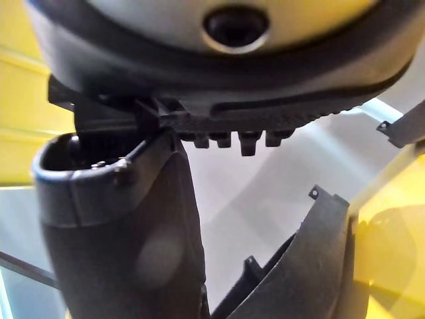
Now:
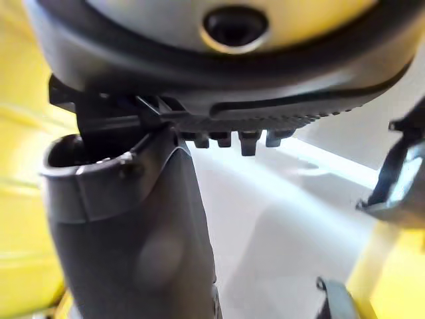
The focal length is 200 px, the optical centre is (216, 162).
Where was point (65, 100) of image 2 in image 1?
on the gripper
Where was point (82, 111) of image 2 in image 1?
on the gripper
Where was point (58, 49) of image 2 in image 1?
on the gripper
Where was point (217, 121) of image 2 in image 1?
on the gripper
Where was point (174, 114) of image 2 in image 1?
on the gripper
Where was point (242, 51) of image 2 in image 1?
moved
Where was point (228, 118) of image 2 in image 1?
on the gripper
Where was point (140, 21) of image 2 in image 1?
on the gripper
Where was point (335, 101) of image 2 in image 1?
on the gripper
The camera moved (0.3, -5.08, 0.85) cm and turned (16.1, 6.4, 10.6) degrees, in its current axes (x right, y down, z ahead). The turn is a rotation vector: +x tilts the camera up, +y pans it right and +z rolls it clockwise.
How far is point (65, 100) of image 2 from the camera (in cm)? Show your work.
Match in image 1: it moves with the camera, so can't triangulate
Estimated depth ≈ 6.0 cm
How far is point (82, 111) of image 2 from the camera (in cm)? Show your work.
Match in image 1: it moves with the camera, so can't triangulate
Estimated depth ≈ 5.8 cm
